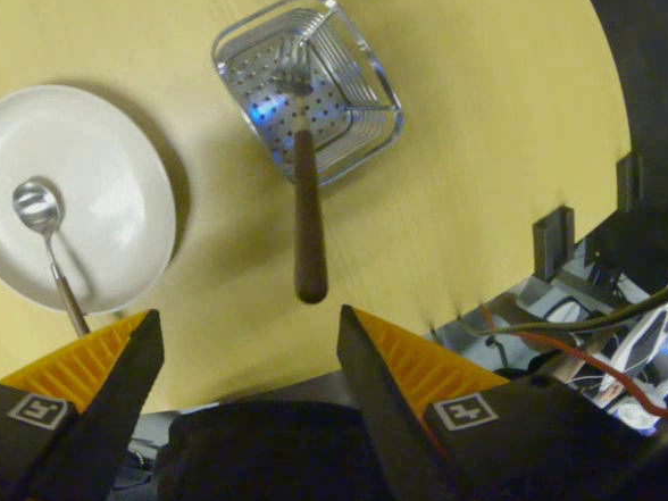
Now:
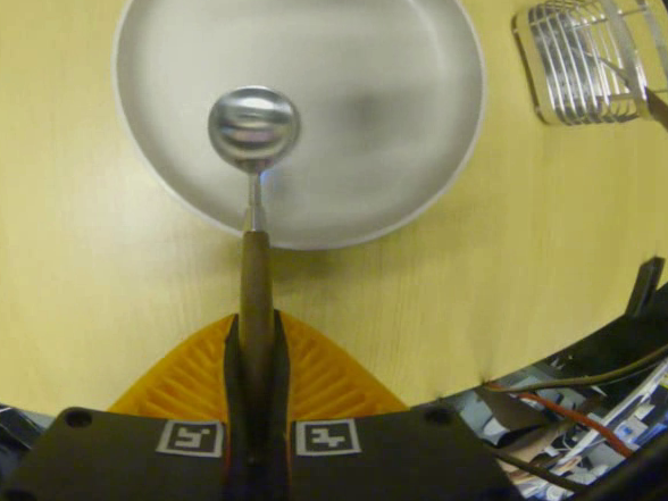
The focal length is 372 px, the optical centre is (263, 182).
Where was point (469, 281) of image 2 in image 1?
[255, 302]
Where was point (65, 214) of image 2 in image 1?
[2, 307]
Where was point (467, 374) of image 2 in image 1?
[307, 363]
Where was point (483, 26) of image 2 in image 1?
[191, 91]
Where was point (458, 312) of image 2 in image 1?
[259, 325]
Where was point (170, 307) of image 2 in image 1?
hidden
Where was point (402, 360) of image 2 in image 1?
[234, 360]
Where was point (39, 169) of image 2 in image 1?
out of view
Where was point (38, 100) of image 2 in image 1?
out of view
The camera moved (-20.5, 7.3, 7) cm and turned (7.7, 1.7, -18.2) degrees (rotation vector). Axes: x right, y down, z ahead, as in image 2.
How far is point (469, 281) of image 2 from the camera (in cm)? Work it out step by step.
Match in image 1: (255, 302)
Lens distortion: too large to triangulate
Depth by eye: about 22.4 cm
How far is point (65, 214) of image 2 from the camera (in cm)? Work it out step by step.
Match in image 1: (2, 307)
Lens distortion: too large to triangulate
Depth by eye: about 21.1 cm
